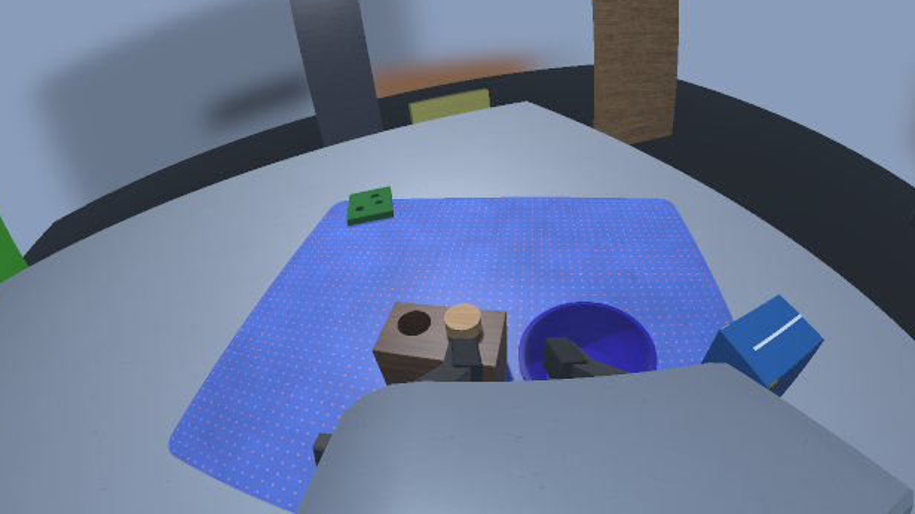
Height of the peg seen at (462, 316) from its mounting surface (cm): 1
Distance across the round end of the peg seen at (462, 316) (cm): 2
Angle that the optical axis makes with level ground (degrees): 37
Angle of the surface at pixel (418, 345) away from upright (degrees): 90
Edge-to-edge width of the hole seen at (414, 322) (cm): 2
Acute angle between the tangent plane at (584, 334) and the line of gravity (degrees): 44
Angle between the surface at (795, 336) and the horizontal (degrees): 0
